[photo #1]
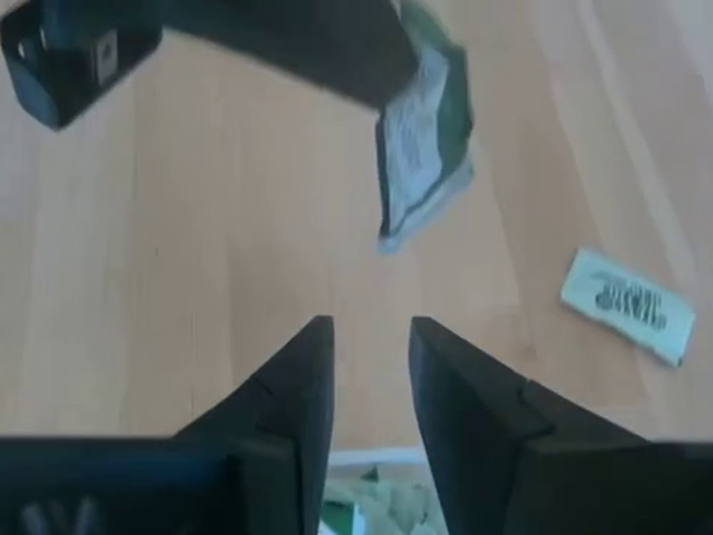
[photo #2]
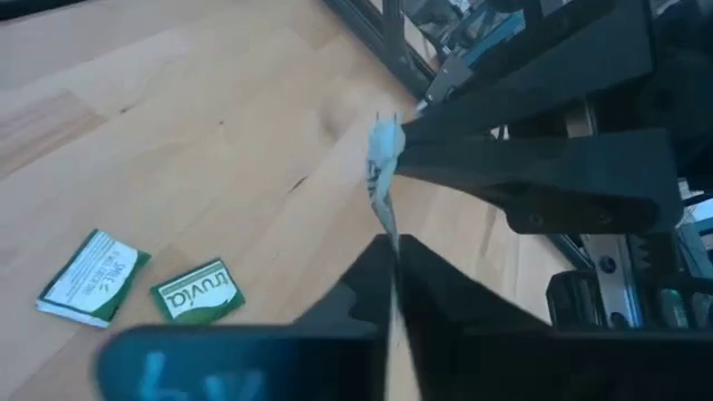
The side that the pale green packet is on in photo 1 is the right.
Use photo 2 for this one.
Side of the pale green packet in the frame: left.
